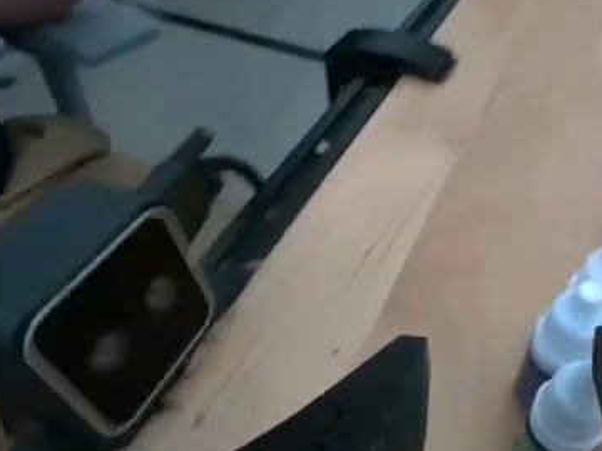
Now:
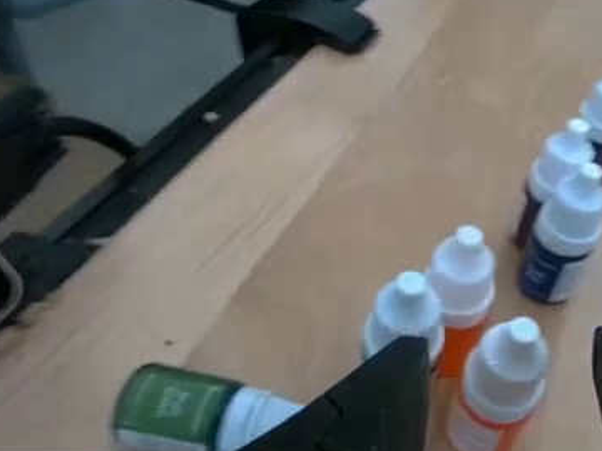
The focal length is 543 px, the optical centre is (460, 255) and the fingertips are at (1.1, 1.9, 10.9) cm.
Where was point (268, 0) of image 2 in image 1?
[350, 38]
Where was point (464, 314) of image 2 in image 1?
out of view
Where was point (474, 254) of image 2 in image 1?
out of view
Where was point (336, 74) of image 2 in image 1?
[426, 101]
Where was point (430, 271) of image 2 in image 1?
[591, 278]
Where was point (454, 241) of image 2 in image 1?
out of view
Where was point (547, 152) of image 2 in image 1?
out of view
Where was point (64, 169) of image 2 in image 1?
[222, 199]
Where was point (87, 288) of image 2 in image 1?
[255, 306]
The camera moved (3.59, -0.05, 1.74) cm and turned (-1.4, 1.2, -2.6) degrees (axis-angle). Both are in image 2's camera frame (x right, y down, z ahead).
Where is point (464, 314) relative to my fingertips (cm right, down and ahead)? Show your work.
Match in image 1: out of view, so can't triangulate
Depth by eye ≈ 12.2 cm
Right of the camera = (x - centre x) · depth / focal length = (464 - 460) · 12.2 / 543 = 0.1 cm
Down from the camera = (y - centre y) · depth / focal length = (314 - 255) · 12.2 / 543 = 1.3 cm
Offset = (right, down, depth) - fingertips = (0.1, 1.3, 12.2) - (1.1, 1.9, 10.9) = (-1.0, -0.6, 1.3) cm
Between the fingers? maybe
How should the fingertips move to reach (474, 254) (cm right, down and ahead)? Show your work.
Match in image 1: out of view, so can't triangulate
Depth by eye ≈ 11.7 cm
Right of the camera = (x - centre x) · depth / focal length = (474 - 460) · 11.7 / 543 = 0.3 cm
Down from the camera = (y - centre y) · depth / focal length = (254 - 255) · 11.7 / 543 = 0.0 cm
Offset = (right, down, depth) - fingertips = (0.3, 0.0, 11.7) - (1.1, 1.9, 10.9) = (-0.8, -1.9, 0.8) cm
Between the fingers? maybe
